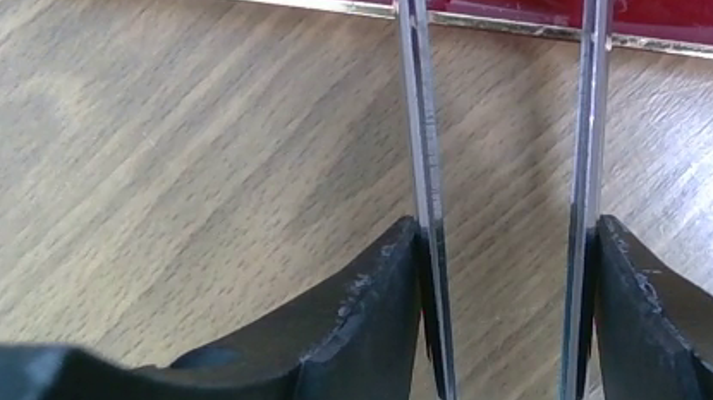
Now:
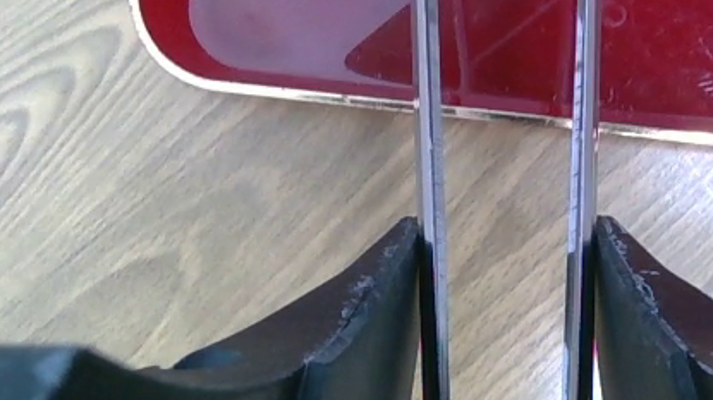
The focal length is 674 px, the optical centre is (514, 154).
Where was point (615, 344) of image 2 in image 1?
on the gripper
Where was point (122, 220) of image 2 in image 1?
out of view
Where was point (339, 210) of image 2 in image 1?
[153, 130]
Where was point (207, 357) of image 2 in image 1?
on the gripper
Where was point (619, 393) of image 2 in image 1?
on the gripper
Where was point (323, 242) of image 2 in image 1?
[133, 170]
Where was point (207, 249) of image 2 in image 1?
out of view
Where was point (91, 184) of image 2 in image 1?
out of view
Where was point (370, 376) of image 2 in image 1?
on the gripper
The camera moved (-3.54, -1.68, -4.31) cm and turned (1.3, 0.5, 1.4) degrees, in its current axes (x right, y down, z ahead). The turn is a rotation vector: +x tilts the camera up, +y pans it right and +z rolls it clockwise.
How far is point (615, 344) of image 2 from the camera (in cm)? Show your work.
Match in image 1: it moves with the camera, so can't triangulate
Depth by eye ≈ 11.6 cm
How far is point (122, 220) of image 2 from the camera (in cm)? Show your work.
Match in image 1: out of view, so can't triangulate
Depth by eye ≈ 20.4 cm
